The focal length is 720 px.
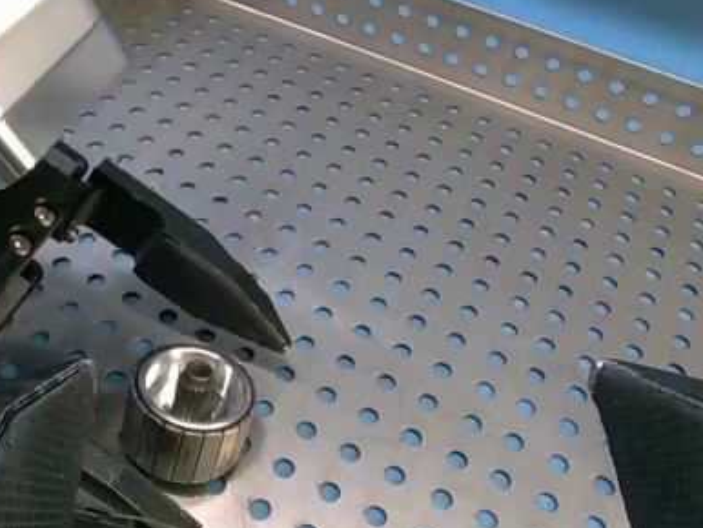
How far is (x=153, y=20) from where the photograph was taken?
0.360 metres

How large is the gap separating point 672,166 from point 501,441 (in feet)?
0.618

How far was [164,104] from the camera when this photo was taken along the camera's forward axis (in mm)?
316

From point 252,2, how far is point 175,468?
0.890 feet

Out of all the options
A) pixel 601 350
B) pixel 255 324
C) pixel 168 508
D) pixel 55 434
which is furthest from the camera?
pixel 601 350

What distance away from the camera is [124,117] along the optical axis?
304mm

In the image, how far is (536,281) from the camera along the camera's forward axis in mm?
287

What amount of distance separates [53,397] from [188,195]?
0.664 feet

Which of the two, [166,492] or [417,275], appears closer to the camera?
[166,492]

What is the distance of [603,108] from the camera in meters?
0.356

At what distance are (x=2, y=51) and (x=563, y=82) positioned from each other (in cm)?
29.1

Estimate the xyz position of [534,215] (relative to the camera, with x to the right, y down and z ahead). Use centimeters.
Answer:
(7.5, -2.0, 31.4)

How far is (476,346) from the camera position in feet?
0.850

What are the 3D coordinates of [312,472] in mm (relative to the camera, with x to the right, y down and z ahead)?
(-12, 63, 212)

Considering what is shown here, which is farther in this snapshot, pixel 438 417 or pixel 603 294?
pixel 603 294

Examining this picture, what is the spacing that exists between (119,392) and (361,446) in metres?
0.077

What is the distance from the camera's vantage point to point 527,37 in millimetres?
348

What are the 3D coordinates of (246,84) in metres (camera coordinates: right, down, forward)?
(-0.050, -0.084, 0.339)

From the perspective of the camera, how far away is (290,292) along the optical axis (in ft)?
0.846

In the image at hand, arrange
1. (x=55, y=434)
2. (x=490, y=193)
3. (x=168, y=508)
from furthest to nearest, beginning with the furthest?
(x=490, y=193)
(x=168, y=508)
(x=55, y=434)

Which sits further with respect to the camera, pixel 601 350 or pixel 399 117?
pixel 399 117

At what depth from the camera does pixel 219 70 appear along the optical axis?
34.1 centimetres
